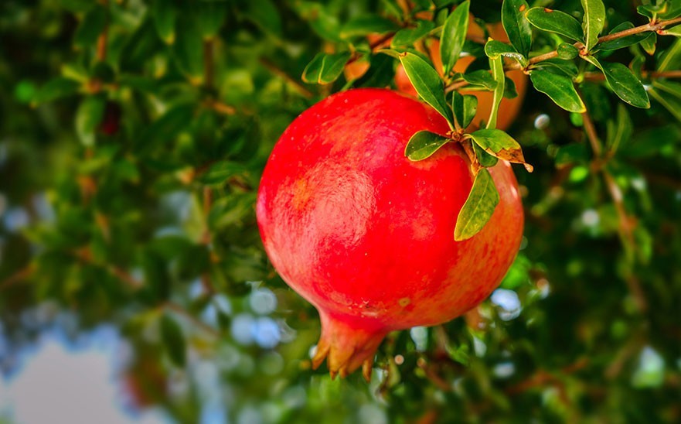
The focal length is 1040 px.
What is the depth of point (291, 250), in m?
0.350
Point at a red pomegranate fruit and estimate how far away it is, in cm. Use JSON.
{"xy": [377, 223], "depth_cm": 33.3}
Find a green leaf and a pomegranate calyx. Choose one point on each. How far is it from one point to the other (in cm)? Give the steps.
Green leaf: at (497, 89), depth ≈ 33.6 cm
Pomegranate calyx: at (347, 345), depth ≈ 37.3 cm
Gap in the image plane ≈ 10.0 cm
Depth gap = 37.3 − 33.6 = 3.7 cm
Total distance = √(gap in the image plane² + depth gap²) = √(10.0² + 3.7²) = 10.7 cm
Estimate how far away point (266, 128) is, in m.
0.484
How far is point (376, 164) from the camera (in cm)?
33.6
